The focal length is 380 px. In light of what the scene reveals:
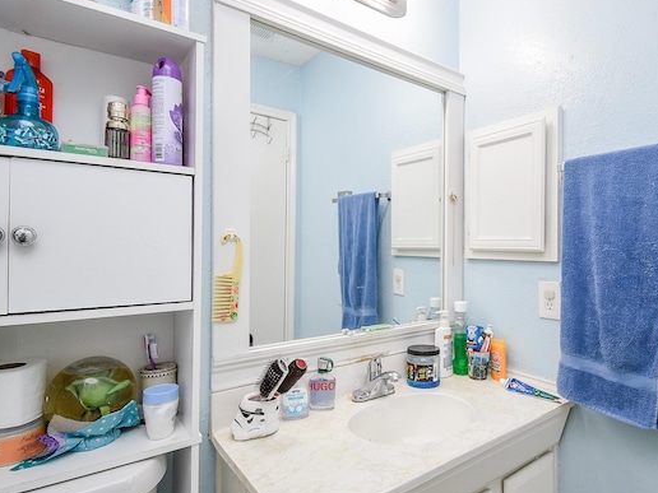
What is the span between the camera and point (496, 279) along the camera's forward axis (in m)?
1.33

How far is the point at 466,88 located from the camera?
145 cm

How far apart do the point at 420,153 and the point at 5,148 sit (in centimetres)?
119

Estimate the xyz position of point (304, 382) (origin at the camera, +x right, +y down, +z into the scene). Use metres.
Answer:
(-0.07, 0.40, 1.11)

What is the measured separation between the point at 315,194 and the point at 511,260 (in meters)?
0.72

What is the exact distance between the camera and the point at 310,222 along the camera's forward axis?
3.95 feet

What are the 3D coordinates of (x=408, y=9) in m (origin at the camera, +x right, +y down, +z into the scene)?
(0.29, -0.87, 1.35)

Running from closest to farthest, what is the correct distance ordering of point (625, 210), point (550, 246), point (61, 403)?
point (61, 403) → point (625, 210) → point (550, 246)

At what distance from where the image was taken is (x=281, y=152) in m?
1.12

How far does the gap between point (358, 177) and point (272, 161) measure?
350mm

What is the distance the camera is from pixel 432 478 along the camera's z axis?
779mm

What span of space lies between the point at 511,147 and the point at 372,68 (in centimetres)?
56

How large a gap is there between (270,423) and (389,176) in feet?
2.99

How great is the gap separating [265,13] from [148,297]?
0.80 m

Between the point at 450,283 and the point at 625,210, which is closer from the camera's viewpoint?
the point at 625,210

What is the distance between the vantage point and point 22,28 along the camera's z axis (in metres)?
0.77

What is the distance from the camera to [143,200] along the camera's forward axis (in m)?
0.73

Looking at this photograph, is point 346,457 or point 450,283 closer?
point 346,457

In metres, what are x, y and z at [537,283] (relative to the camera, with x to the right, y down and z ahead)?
(0.70, 0.12, 1.20)

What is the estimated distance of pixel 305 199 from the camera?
1185mm

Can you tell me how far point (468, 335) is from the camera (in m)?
1.36

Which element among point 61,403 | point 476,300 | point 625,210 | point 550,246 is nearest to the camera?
point 61,403

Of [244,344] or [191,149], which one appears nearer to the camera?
[191,149]
